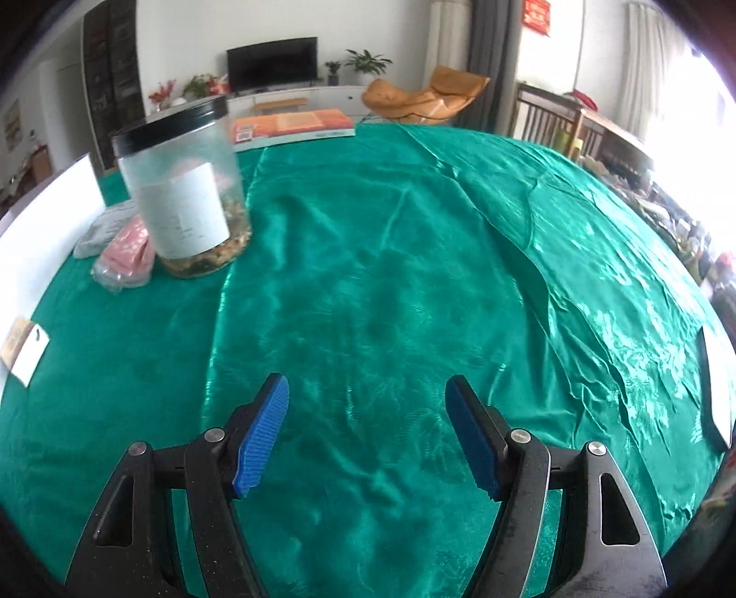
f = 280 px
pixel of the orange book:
(295, 125)
